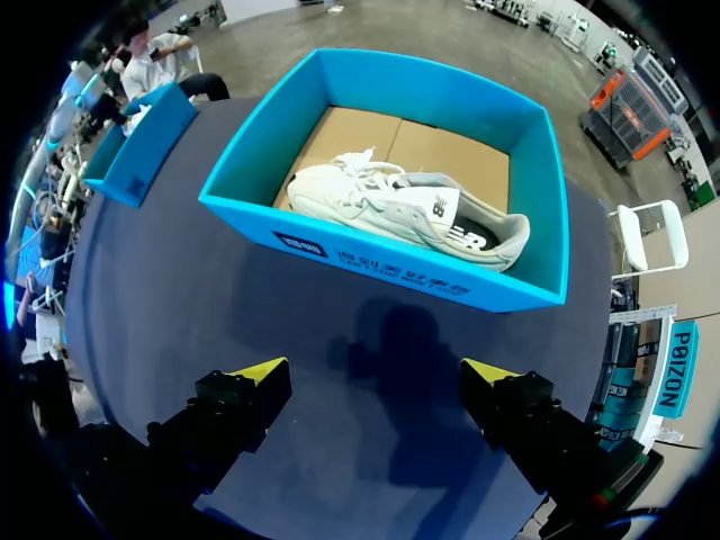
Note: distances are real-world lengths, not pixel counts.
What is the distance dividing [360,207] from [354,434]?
0.289m

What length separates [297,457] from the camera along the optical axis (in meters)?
0.260

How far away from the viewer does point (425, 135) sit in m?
0.351

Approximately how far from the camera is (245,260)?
1.025ft

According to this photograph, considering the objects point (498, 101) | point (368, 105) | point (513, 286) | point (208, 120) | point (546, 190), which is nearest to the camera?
point (513, 286)

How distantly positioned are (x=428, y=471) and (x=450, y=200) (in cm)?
36.8

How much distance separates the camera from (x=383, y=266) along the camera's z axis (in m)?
0.232

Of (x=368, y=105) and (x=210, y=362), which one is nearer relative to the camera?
(x=210, y=362)

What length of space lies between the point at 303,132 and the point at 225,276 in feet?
0.858

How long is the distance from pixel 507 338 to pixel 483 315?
5.5 centimetres

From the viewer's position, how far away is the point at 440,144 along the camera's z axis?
348mm

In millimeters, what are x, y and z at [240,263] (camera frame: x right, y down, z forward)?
(-202, -19, 311)

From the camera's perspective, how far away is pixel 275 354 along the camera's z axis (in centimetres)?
29.0

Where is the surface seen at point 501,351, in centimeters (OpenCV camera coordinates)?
(18.0, 10.8, 29.5)

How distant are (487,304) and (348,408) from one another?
0.223 m

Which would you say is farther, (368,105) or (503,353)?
(368,105)

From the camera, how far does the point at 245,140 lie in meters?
0.208

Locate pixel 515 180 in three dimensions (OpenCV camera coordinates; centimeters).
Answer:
(22.8, -15.7, 31.5)

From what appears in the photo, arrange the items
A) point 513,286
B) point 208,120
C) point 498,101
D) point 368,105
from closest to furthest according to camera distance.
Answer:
1. point 513,286
2. point 498,101
3. point 368,105
4. point 208,120

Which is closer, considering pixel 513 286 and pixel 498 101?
pixel 513 286

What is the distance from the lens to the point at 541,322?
30.3cm

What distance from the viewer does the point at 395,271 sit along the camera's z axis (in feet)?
0.791

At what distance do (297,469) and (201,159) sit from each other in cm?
59.9
